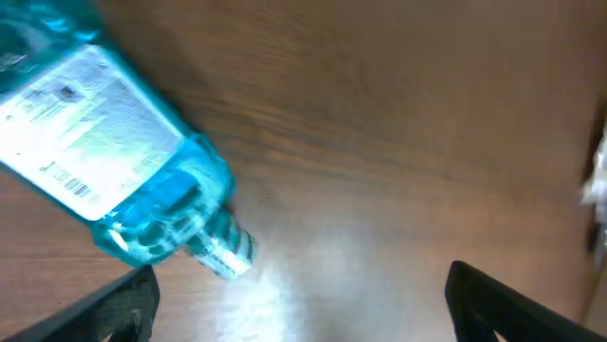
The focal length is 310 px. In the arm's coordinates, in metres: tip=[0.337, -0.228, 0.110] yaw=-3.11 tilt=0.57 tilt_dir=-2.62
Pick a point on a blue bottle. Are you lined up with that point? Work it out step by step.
Blue bottle: pixel (100, 157)
Where the gripper would land: (224, 204)
Error right in the image ≈ -0.055 m
Error up in the image ≈ 0.031 m
Image right, in the arm's axes = (cos(yaw), sin(yaw)) = (cos(-3.11), sin(-3.11)) = (-1.000, -0.032)
Image up, in the arm's axes = (-sin(yaw), cos(yaw)) = (0.032, -1.000)
Move = error right * image right + error up * image up = -0.055 * (-1.000, -0.032) + 0.031 * (0.032, -1.000) = (0.056, -0.029) m
Target = tip + move = (0.337, -0.228) + (0.056, -0.029) = (0.393, -0.257) m
Length of the move = sqrt(0.056^2 + (-0.029)^2) = 0.063 m
Lined up (within 0.02 m)? 0.063 >= 0.02, so no
